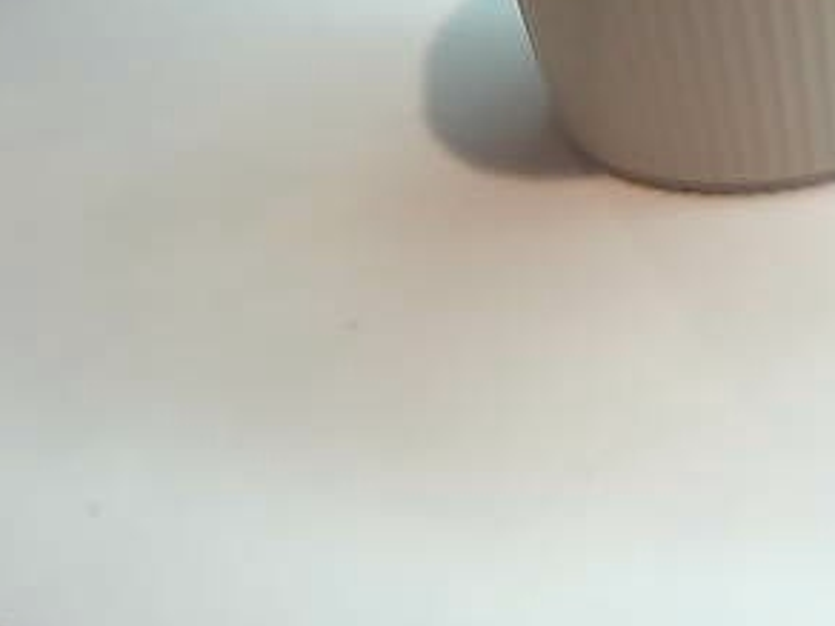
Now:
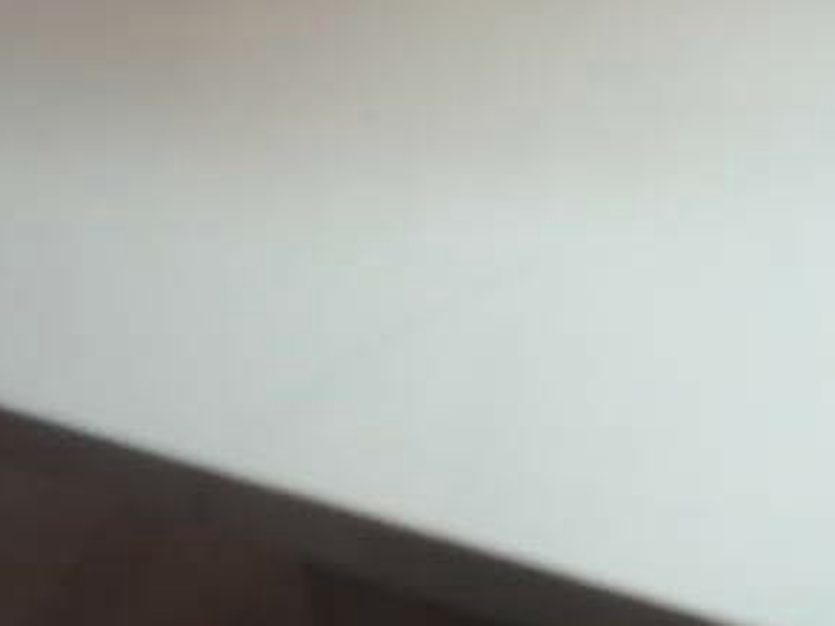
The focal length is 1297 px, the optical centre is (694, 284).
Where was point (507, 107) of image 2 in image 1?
[708, 468]
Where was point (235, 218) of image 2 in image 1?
[476, 573]
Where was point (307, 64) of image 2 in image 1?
[532, 418]
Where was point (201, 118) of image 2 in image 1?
[444, 470]
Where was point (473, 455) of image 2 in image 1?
out of view
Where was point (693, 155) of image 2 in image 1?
out of view
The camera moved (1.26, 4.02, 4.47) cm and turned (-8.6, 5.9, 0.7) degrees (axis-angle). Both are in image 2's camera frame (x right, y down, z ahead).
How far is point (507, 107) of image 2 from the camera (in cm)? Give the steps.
Match in image 1: (708, 468)
Lens distortion: small
Without the rotation = (708, 468) rotated by (8.6, -5.9, -0.7) degrees = (575, 273)
Shift in y = 273 - 107 = 166 px
Pixels from centre = 273 - 284 = -11 px
Depth = (focal length * move down - pixels from centre * move ahead) / shift = (1297 * 4.02 - (-11) * 4.47) / 166 = (5213.94 - (-49.17)) / 166 = 5263.11 / 166 = 31.7 cm
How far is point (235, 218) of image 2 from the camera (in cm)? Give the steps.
Match in image 1: (476, 573)
Lens distortion: small
Without the rotation = (476, 573) rotated by (8.6, -5.9, -0.7) degrees = (344, 381)
Shift in y = 381 - 218 = 163 px
Pixels from centre = 381 - 284 = 97 px
Depth = (focal length * move down - pixels from centre * move ahead) / shift = (1297 * 4.02 - 97 * 4.47) / 163 = (5213.94 - 433.59) / 163 = 4780.35 / 163 = 29.3 cm
